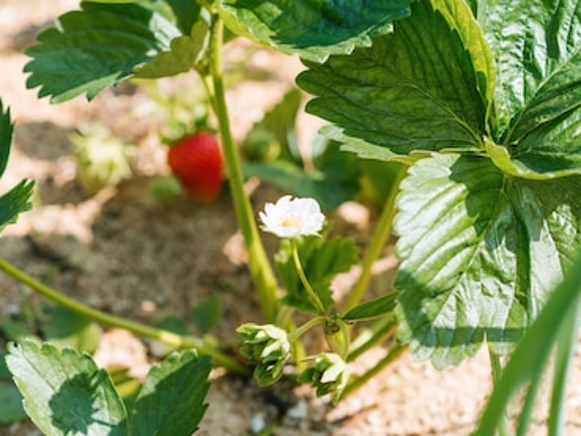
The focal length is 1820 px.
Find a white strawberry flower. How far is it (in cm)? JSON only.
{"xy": [293, 218], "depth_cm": 57.4}
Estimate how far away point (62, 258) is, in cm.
74.9
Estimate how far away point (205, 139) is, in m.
0.75
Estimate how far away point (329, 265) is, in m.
0.64
